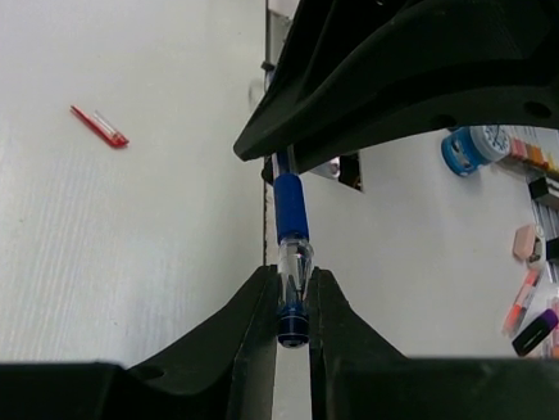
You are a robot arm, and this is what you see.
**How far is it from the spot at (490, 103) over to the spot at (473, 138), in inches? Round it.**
22 in

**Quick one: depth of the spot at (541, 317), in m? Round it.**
0.67 m

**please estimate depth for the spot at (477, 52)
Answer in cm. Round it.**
13 cm

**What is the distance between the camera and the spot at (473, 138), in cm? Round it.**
66 cm

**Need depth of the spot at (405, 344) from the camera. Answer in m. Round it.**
0.52 m

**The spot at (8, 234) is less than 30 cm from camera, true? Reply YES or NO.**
NO

